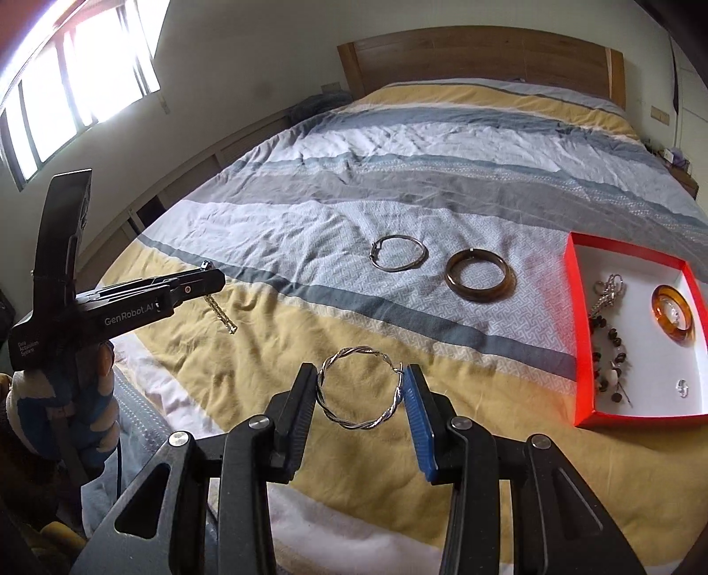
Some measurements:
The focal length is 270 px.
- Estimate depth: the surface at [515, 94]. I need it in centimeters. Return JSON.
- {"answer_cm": 84.7}
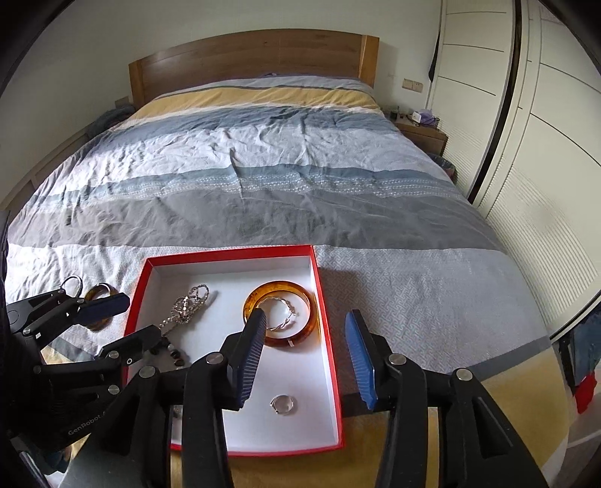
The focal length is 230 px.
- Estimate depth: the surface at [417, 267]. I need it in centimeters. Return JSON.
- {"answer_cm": 28.8}
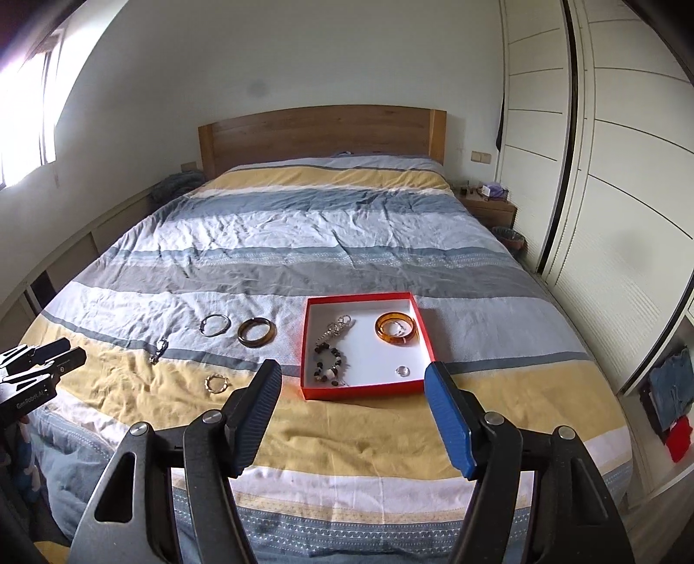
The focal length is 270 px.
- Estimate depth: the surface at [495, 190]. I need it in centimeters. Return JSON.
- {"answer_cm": 161.7}
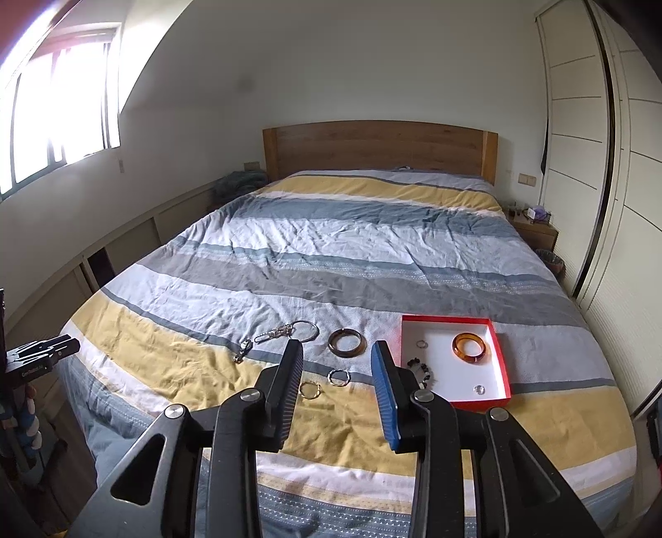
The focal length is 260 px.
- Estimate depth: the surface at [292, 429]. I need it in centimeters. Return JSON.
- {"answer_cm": 36.0}
